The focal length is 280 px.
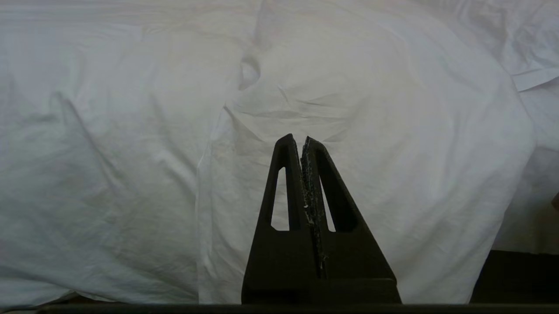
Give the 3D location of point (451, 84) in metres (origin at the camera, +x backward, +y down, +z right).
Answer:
(-0.345, -0.090, 0.212)

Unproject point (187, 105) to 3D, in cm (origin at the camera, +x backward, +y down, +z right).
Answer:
(-39.2, -7.1, -12.7)

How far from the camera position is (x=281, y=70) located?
0.331m

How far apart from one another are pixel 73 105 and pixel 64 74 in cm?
6.2

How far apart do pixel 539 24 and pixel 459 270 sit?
428 millimetres

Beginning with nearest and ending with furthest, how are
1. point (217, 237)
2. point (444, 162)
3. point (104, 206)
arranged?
point (444, 162) < point (217, 237) < point (104, 206)

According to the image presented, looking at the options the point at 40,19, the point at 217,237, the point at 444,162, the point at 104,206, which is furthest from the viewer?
the point at 40,19

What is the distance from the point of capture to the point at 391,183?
309 millimetres

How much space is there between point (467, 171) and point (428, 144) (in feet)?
0.157

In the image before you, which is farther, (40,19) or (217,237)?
(40,19)

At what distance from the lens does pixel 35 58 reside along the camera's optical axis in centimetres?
42.9

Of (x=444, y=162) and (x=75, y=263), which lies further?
(x=75, y=263)

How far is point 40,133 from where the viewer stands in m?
0.400

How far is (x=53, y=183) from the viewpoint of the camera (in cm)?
41.1

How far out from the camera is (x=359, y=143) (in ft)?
1.047

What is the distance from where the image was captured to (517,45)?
46.7cm

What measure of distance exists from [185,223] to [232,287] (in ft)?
0.380

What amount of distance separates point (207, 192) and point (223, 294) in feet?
0.497

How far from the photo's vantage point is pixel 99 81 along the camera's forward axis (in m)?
0.411

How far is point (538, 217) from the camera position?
442mm

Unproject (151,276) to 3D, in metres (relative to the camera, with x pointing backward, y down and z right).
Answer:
(-0.484, 0.205, -0.220)

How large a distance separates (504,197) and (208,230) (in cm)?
35.6

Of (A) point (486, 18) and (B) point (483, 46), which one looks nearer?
(B) point (483, 46)
